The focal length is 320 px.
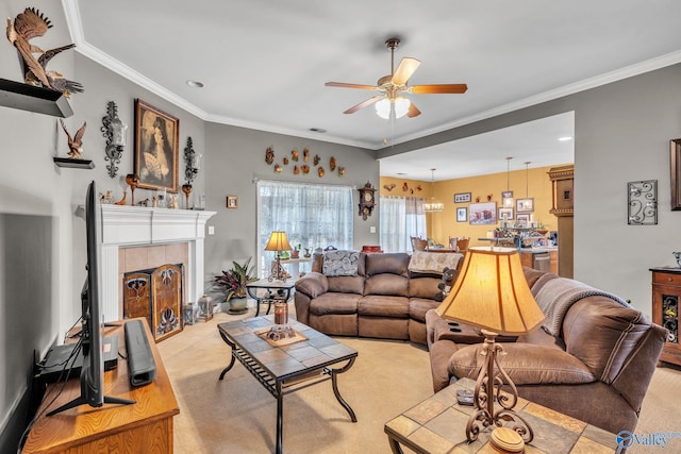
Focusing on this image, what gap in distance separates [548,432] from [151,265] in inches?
145

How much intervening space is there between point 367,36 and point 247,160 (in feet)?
9.20

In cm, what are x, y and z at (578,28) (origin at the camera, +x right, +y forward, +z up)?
(181, 243, 152)

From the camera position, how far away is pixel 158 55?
291cm

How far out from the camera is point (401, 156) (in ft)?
19.6

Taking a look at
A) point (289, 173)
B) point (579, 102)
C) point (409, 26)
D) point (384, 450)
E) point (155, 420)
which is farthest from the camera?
point (289, 173)

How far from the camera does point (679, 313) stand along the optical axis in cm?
270

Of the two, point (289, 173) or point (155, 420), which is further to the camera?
point (289, 173)

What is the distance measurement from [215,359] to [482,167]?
662cm

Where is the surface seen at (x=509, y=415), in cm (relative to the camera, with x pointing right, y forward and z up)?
(59, 112, -66)

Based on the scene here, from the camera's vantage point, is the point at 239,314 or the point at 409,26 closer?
the point at 409,26

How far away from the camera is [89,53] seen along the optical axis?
9.23 ft

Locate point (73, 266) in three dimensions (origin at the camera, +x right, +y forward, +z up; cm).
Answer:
(-224, 268, -33)

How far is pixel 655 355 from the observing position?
145 centimetres

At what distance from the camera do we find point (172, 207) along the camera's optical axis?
3738 mm

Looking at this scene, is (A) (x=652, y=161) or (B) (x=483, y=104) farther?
(B) (x=483, y=104)

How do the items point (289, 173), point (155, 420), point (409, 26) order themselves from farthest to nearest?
point (289, 173) → point (409, 26) → point (155, 420)

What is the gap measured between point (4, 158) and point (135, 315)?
2.59m

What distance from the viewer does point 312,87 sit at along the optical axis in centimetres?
350

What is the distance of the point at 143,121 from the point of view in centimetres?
342

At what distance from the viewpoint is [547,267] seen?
5.73m

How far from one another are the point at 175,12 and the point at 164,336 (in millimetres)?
3101

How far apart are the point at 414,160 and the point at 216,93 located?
3.91m
